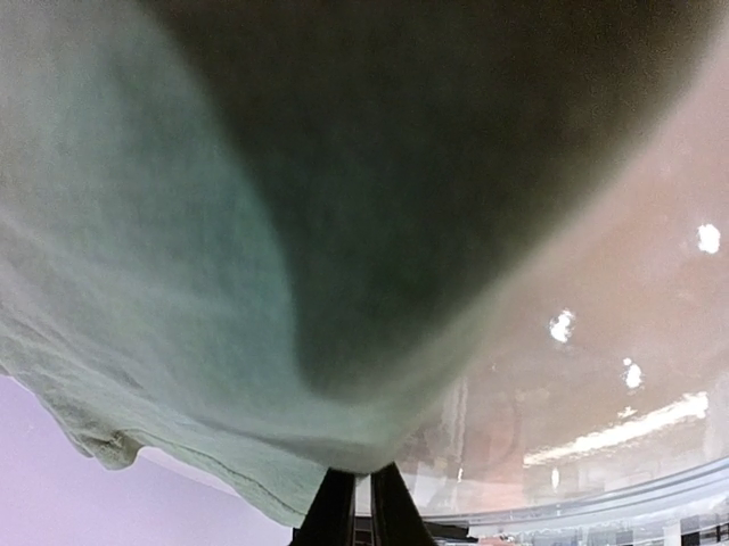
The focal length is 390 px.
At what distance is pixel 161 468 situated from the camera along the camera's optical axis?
0.379m

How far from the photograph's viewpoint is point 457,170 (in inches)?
1.97

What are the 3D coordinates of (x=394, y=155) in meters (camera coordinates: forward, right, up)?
(0.051, 0.004, 0.015)

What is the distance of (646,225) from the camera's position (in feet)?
0.155

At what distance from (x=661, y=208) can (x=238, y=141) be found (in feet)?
0.210

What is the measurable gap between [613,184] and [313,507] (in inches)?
3.03

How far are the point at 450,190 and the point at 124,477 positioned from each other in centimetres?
48.7

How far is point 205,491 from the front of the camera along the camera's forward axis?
1.306 feet

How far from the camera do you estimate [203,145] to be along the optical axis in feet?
0.184

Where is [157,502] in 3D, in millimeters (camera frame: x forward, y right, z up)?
(359, -242, -280)

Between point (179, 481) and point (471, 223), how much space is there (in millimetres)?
486

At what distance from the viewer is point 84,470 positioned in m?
0.327

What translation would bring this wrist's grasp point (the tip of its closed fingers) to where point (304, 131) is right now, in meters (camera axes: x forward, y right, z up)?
(-0.041, -0.008, 0.072)

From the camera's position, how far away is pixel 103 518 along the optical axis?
31.3 cm

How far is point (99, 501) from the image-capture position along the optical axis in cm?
32.1

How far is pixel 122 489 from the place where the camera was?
13.49 inches

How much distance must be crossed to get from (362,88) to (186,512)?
0.502m

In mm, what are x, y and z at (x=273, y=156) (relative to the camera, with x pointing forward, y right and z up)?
(55, -13, 16)

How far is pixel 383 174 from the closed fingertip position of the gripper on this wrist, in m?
0.077
